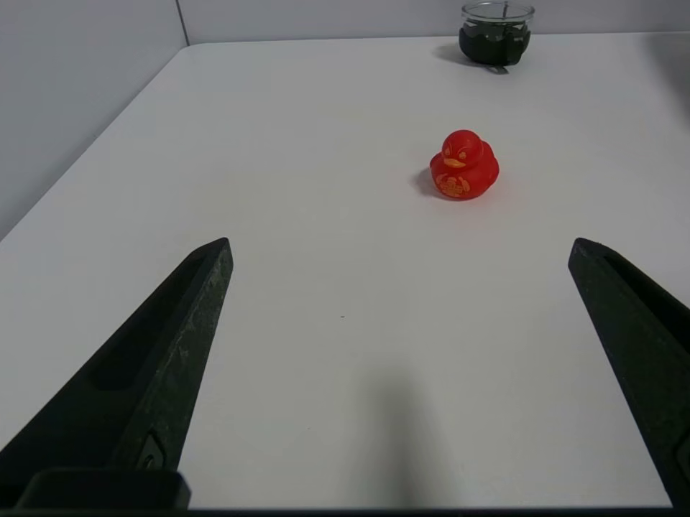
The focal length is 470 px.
1. How far is pixel x=239, y=169 from where the picture was taken in mm? Just the number.
389
2. how far away is pixel x=550, y=492 from pixel x=54, y=370
(Unit: mm) Just the number.
257
3. Range to pixel x=550, y=492 in mm? Just the number.
196
4. Tell me how far into the scene pixel x=180, y=29 sits, measured from the camera. (Unit: mm) Just the number.
608
